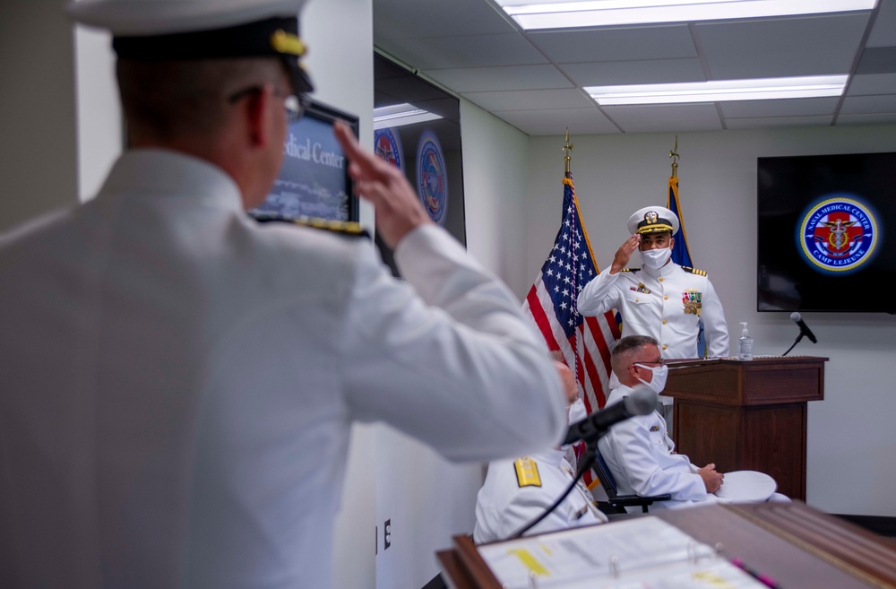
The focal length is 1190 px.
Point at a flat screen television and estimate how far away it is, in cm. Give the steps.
Location: (421, 144)
Edge pixels: (383, 56), (464, 245)
Size in the image = sqrt((464 - 383)**2 + (245 - 56)**2) = 206 px
Real size ~ 80.9 cm
Distance = focal length * real size / size in the image = 1190 * 80.9 / 206 = 467.3 cm
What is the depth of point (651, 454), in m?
4.29
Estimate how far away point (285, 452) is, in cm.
233.9
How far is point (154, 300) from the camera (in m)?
2.34
